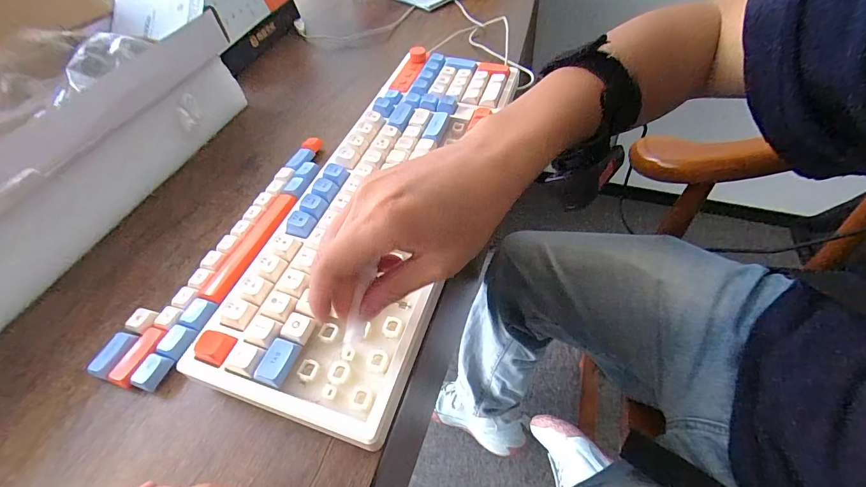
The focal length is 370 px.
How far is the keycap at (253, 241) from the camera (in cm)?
32.2
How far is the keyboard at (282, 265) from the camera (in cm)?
32.8
